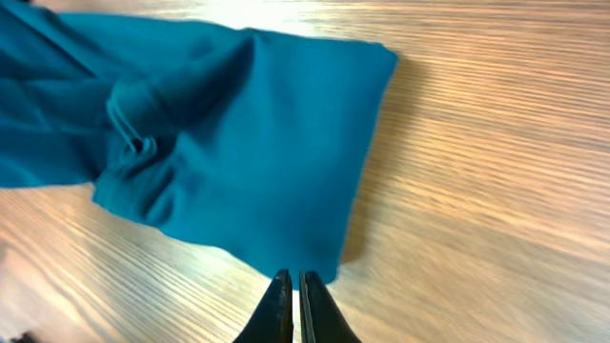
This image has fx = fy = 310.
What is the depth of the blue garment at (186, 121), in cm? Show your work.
Real size ≈ 17.6 cm
Opposite edges: (172, 236), (199, 22)
Apparent size = √((199 − 172)² + (236 − 22)²) = 216 px
Depth = focal length × real size / apparent size = 310 × 17.6 / 216 = 25.3 cm
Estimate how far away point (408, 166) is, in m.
0.185
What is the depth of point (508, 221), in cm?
16.4
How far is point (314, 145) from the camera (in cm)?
20.4
